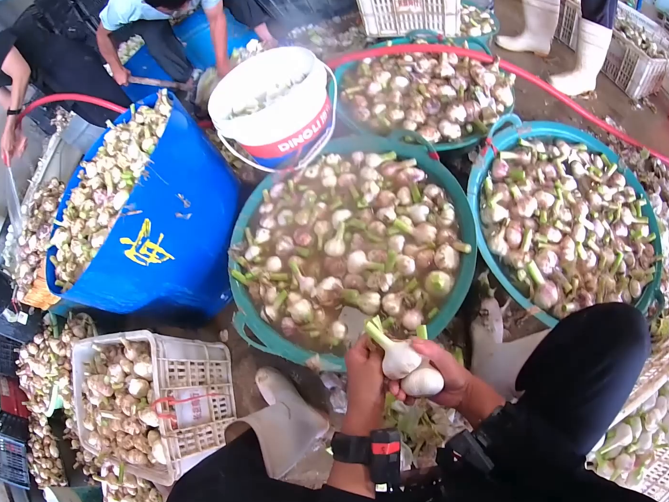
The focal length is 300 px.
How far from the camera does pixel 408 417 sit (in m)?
0.52

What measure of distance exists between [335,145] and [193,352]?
2.070 ft

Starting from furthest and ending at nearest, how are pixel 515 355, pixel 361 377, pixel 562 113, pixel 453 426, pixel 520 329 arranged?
pixel 562 113 > pixel 520 329 > pixel 453 426 > pixel 515 355 > pixel 361 377

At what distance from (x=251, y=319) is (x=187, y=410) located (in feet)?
0.92

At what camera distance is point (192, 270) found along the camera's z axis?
2.176 ft

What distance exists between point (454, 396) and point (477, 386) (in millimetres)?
33

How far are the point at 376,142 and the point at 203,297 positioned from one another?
59.7 cm

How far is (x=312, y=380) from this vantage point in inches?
27.29

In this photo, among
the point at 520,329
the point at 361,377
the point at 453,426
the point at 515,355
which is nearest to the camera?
the point at 361,377

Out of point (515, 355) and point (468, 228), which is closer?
point (515, 355)

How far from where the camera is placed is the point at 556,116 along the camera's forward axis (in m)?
0.73

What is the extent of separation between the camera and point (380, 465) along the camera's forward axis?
0.27m

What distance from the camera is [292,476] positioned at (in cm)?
59.3

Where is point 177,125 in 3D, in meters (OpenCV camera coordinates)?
(-0.359, -0.298, 0.571)

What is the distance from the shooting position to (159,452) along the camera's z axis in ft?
1.42

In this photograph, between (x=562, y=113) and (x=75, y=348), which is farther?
(x=562, y=113)

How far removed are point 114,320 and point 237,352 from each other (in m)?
0.56

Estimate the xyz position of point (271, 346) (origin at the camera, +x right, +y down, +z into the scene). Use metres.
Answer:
(-0.130, 0.195, 0.577)

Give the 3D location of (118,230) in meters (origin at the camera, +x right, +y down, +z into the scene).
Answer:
(-0.413, -0.050, 0.457)

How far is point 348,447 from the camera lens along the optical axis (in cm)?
29.6

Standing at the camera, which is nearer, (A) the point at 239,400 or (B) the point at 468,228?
(B) the point at 468,228

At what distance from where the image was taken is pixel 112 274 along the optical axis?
48.3 centimetres

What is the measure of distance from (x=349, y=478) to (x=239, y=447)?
21.3 centimetres
